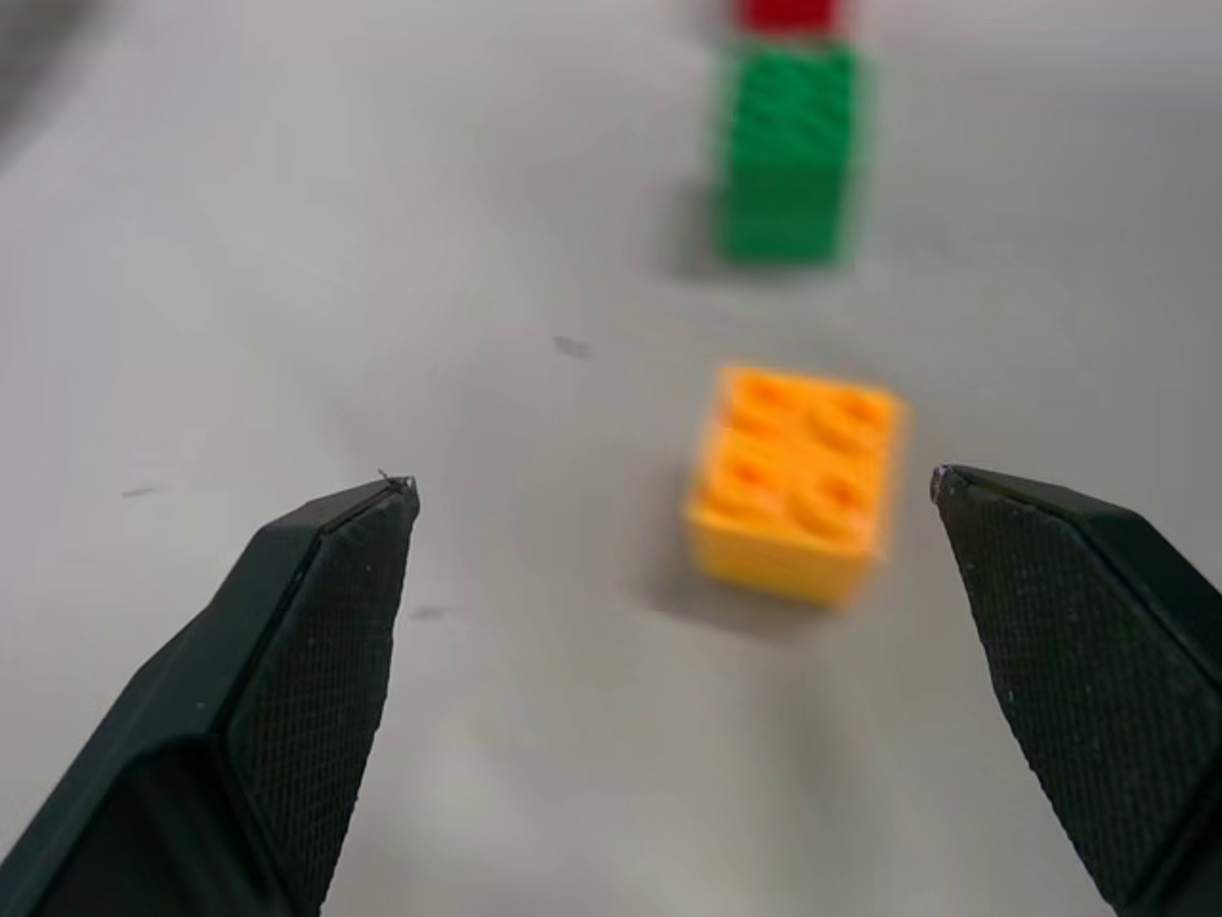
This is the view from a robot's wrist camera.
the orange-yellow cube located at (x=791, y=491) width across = 3.3 cm
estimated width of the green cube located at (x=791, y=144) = 2.7 cm
